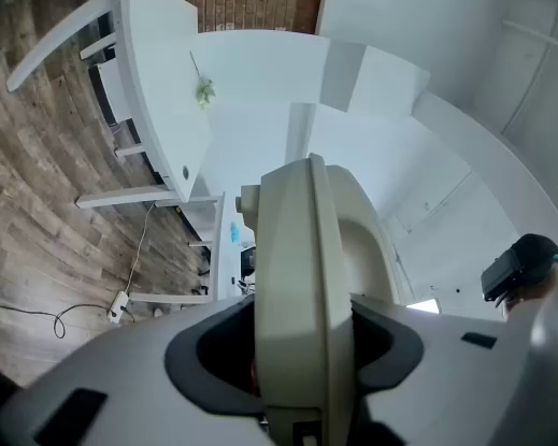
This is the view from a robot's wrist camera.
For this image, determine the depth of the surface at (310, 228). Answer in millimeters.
About 93 millimeters
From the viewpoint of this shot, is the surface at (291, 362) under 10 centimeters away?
Yes
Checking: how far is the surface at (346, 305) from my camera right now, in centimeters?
About 7.1 centimeters
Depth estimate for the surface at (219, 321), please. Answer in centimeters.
About 6.7 centimeters
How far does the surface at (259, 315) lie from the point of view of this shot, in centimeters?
About 7.7 centimeters
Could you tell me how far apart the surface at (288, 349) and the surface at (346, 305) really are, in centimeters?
About 3.5 centimeters
